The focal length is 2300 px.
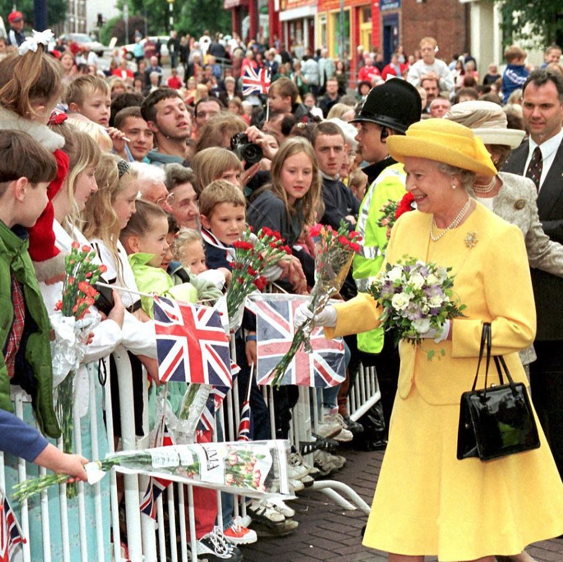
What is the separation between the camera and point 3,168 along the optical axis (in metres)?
7.57

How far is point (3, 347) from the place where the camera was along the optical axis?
770cm

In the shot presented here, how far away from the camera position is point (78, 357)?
8.16m

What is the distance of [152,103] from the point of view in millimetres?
15852

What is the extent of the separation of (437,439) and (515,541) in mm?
525

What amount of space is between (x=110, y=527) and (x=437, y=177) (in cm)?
192

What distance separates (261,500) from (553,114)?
2806 mm

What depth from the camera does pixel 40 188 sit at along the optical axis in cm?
773

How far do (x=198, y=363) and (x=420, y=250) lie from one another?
1041 millimetres

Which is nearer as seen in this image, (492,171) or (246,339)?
(492,171)

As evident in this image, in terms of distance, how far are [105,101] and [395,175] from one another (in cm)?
410

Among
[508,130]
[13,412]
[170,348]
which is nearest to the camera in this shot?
[13,412]

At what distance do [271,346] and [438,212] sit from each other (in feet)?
6.15

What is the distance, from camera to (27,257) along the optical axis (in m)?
7.81

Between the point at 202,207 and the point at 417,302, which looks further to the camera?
the point at 202,207

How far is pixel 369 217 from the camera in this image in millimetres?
11758

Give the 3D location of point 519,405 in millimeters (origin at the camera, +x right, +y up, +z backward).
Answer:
(944, -492, -9109)

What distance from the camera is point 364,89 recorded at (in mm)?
45187

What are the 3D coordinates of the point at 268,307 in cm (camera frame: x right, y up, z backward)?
(-6, -13, -1112)

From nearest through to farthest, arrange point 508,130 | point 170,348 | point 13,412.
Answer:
1. point 13,412
2. point 170,348
3. point 508,130

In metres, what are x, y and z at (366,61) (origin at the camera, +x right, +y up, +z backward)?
(2.41, 6.20, -65.00)

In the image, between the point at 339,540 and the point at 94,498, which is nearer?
the point at 94,498

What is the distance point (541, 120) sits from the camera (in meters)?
13.0
